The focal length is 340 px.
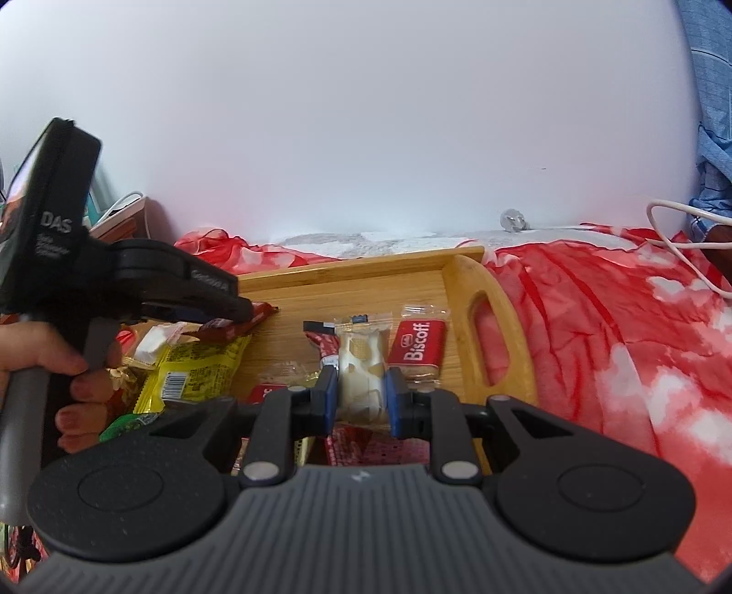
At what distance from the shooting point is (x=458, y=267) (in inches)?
11.33

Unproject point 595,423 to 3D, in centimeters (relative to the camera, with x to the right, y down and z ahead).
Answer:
(13.2, 7.5, 14.9)

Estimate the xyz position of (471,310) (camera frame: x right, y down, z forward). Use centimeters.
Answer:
(8.1, 1.4, 24.3)

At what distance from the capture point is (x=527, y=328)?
0.234m

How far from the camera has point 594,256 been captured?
317 mm

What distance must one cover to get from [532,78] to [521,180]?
14.5 cm

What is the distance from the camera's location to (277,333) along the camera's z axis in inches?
11.02

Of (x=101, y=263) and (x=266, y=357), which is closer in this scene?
(x=101, y=263)

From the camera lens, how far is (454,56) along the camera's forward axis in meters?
0.345

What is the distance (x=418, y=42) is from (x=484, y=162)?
7.26 inches

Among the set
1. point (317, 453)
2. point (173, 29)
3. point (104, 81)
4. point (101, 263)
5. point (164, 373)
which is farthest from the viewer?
point (104, 81)

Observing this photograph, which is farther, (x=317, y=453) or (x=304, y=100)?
(x=304, y=100)

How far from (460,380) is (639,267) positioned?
10.66 inches

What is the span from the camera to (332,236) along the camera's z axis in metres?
0.500

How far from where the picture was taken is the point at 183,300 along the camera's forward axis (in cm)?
16.0

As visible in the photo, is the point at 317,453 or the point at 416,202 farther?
the point at 416,202

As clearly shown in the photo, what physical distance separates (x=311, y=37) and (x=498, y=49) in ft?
0.816

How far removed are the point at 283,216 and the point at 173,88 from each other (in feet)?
1.037

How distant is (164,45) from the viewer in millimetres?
398

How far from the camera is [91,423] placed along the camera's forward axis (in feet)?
0.413

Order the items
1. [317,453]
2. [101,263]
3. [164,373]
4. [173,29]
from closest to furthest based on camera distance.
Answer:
[101,263]
[317,453]
[164,373]
[173,29]

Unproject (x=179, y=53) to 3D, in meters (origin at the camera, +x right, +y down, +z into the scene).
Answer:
(-0.305, -0.397, 0.406)

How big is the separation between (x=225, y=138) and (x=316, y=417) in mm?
527
